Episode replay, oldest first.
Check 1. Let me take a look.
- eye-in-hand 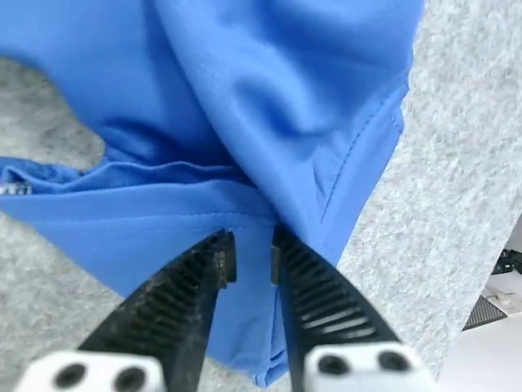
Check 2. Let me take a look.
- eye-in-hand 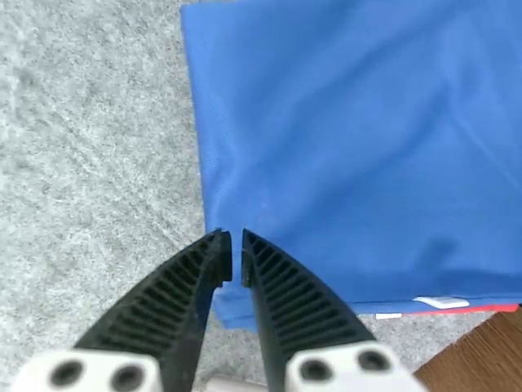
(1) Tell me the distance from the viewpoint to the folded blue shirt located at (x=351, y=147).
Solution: 0.168 m
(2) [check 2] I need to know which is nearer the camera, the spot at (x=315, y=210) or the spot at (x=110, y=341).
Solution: The spot at (x=110, y=341)
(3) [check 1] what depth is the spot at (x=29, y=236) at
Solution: 0.142 m
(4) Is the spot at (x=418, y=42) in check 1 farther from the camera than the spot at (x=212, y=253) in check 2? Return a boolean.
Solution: True
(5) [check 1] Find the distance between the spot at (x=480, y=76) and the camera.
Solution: 0.208 m
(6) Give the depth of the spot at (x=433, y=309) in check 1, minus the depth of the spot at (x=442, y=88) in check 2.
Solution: 0.123 m
